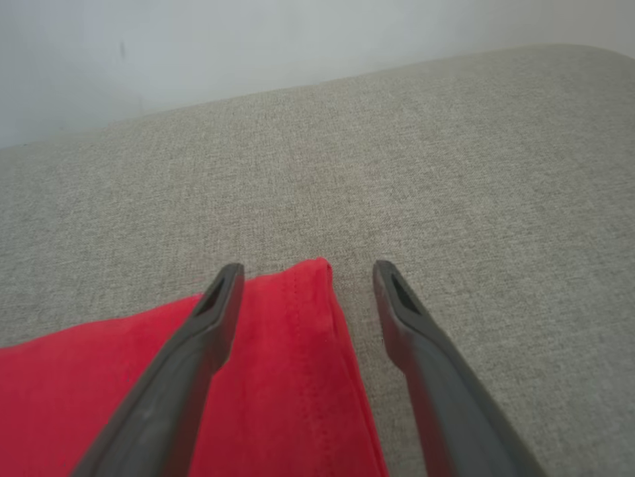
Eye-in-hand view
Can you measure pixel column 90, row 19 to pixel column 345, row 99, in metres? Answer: 0.270 metres
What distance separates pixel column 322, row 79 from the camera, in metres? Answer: 0.366 metres
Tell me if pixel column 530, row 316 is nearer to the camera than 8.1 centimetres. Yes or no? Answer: No
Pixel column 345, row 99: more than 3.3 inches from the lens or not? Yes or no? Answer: Yes
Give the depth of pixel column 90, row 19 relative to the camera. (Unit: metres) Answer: 0.291 metres
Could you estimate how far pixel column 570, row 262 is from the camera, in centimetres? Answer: 12.6 centimetres
